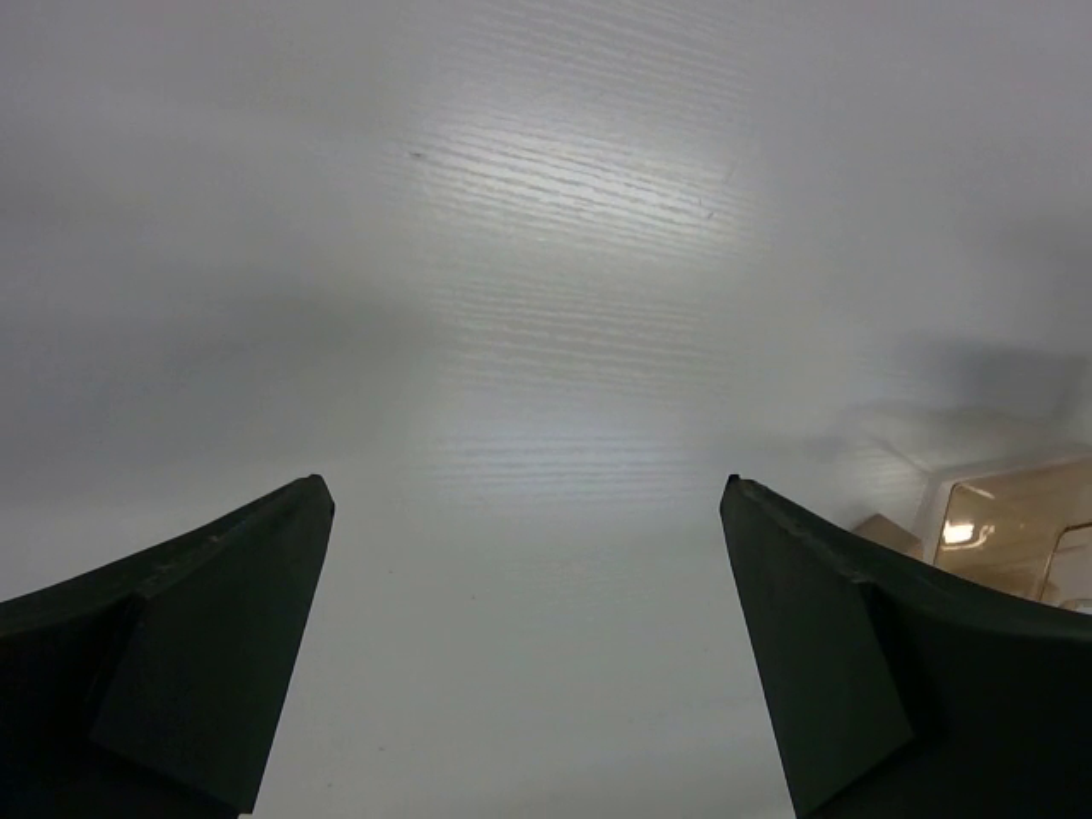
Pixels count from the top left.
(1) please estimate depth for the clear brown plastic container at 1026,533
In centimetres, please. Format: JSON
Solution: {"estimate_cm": 43.8}
